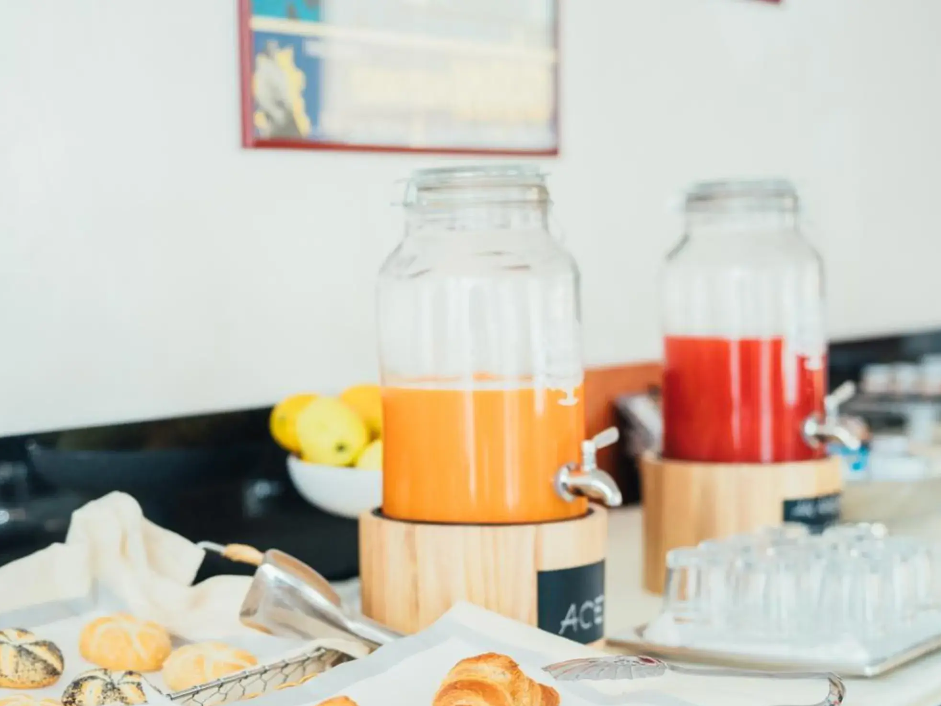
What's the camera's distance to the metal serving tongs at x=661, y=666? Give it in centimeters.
165.7 centimeters
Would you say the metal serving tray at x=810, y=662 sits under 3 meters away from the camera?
Yep
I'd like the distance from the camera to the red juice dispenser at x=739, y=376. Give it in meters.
2.103 meters
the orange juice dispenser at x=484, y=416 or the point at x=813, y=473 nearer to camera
The orange juice dispenser at x=484, y=416
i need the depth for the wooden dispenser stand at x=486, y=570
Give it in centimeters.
178.4 centimeters
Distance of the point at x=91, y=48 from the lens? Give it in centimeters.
195.1 centimeters
